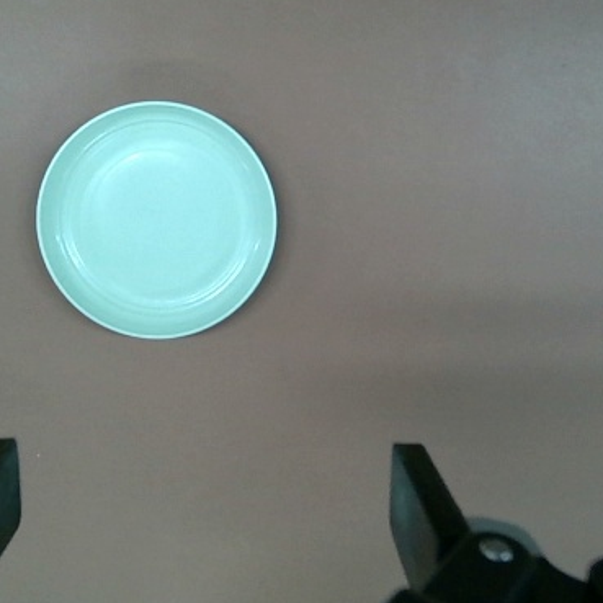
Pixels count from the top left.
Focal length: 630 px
Query: Find: distance between gripper tips and the pale green plate seen at (156, 200).
Result: approx. 40 cm
